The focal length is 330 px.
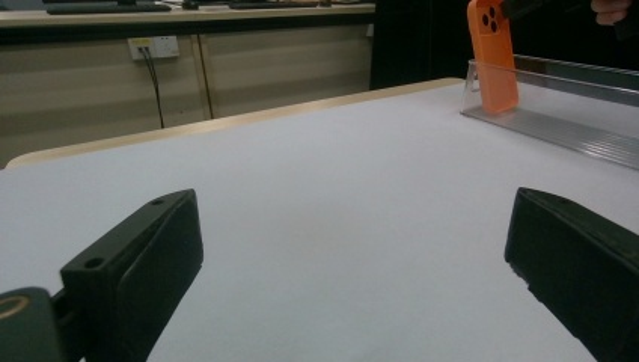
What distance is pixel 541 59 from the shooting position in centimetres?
42.8

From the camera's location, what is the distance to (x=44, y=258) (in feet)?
0.73

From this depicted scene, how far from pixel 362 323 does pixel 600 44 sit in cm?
113.3

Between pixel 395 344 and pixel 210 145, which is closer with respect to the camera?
pixel 395 344

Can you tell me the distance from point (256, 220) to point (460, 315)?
0.507ft

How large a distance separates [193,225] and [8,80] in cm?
143.9

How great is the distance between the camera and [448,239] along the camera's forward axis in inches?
9.35

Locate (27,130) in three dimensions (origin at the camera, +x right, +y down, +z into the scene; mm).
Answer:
(-1036, -180, 1151)

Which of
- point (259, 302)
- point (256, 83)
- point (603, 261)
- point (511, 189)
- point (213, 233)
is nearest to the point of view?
point (603, 261)

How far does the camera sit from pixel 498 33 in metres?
0.45

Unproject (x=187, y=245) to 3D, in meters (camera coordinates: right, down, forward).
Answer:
(-0.035, 0.017, 0.086)

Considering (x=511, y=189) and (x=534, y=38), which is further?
(x=534, y=38)

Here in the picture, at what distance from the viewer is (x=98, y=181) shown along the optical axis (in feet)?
1.01

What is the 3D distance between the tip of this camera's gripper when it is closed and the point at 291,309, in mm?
101

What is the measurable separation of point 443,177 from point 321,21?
1412 millimetres

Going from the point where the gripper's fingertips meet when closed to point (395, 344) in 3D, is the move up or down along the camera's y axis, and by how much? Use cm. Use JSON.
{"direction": "down", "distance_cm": 7.7}

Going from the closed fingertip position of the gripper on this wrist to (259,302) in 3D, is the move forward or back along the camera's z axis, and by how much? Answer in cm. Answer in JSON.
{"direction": "forward", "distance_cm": 7.7}

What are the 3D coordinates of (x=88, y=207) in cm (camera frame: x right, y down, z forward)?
(-19.5, 2.2, 27.3)

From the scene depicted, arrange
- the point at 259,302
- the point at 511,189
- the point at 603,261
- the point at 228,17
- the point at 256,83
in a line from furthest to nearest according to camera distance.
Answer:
the point at 256,83 → the point at 228,17 → the point at 511,189 → the point at 259,302 → the point at 603,261

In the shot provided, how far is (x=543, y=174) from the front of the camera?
0.32m

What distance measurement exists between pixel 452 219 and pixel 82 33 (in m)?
1.37

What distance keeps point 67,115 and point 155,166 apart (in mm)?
1178

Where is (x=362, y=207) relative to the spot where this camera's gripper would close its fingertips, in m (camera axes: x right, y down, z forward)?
(0.026, 0.014, 0.159)

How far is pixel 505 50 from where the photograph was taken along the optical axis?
457mm

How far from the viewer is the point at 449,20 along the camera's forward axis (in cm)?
130.3

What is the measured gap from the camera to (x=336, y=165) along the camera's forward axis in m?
0.34
